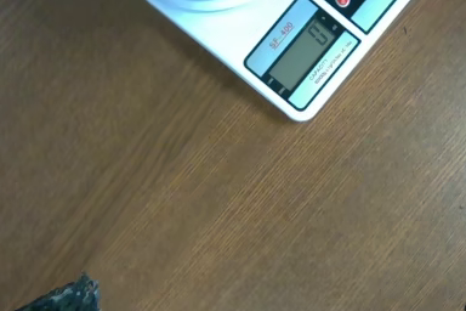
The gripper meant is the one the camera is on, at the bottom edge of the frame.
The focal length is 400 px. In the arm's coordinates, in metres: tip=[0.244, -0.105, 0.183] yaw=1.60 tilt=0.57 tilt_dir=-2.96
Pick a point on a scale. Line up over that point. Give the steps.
Scale: pixel (290, 26)
Spot straight below the gripper: (310, 242)
Offset right in the picture ~ -0.014 m
Offset up in the picture ~ 0.154 m
Picture right, in the arm's axes = (cos(yaw), sin(yaw)) = (cos(1.60), sin(1.60)) = (-0.029, 1.000)
Picture up, in the arm's axes = (-sin(yaw), cos(yaw)) = (-1.000, -0.029)
Move = offset right * picture right + offset up * picture up = -0.014 * (-0.029, 1.000) + 0.154 * (-1.000, -0.029) = (-0.154, -0.018) m
Target = tip + move = (0.244, -0.105) + (-0.154, -0.018) = (0.090, -0.123) m
Distance to move = sqrt((-0.154)**2 + (-0.018)**2) = 0.155 m
Lined up to begin with (within 0.02 m)? 0.155 >= 0.02, so no
